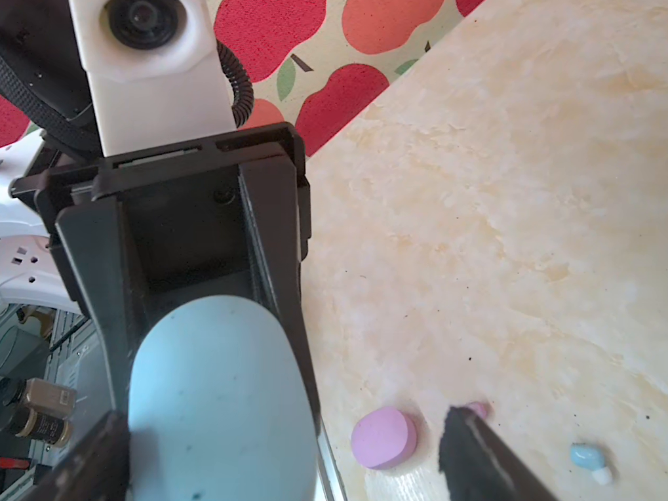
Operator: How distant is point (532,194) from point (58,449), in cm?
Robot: 80.1 cm.
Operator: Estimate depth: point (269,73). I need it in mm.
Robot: 657 mm.
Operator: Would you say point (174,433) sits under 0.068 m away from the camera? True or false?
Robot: False.
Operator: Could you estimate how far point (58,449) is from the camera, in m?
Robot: 0.735 m.
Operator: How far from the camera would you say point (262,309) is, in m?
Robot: 0.108 m.
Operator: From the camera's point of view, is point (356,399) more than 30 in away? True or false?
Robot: False.
